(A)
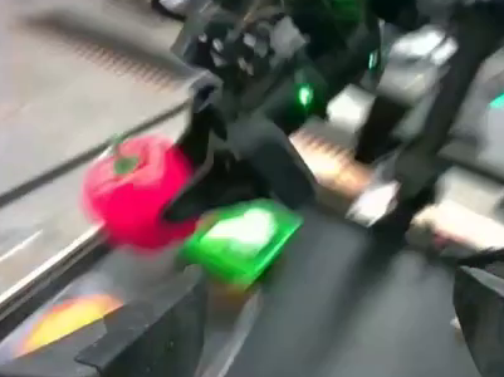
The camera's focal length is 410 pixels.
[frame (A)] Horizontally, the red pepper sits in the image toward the left.
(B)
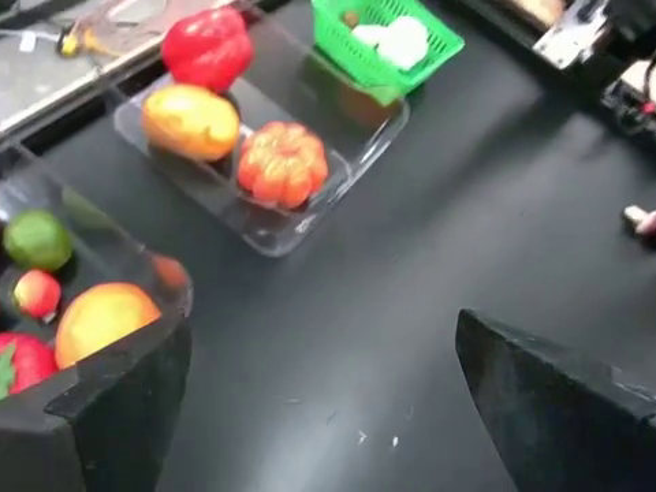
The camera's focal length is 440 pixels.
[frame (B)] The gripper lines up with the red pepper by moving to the left.
